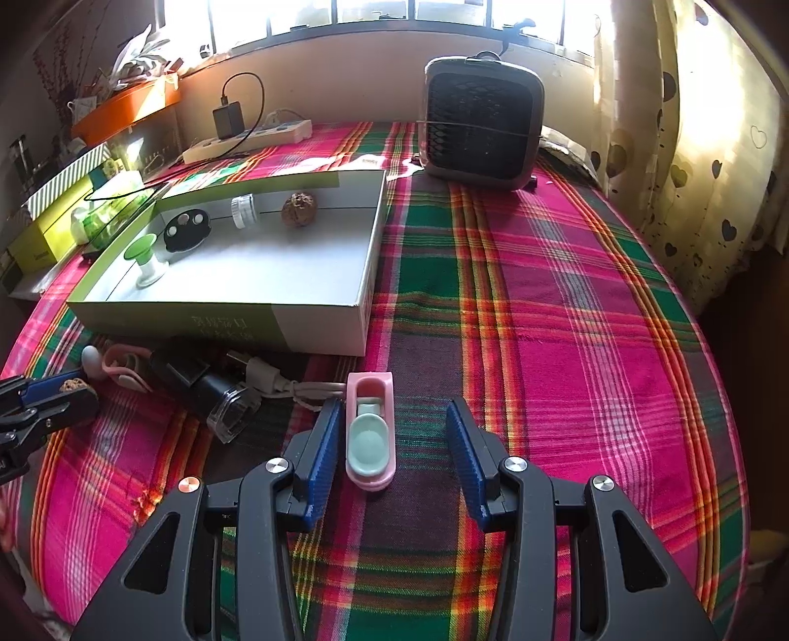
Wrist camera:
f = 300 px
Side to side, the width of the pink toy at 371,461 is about 1.7 centimeters.
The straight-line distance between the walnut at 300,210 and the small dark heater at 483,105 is 18.4 centimeters.
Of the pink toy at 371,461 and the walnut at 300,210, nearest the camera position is the pink toy.
